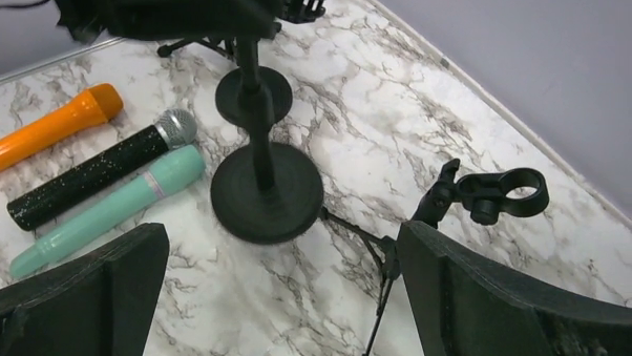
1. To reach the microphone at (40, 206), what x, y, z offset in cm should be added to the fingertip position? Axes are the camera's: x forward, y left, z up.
30.9, 28.4, -1.3
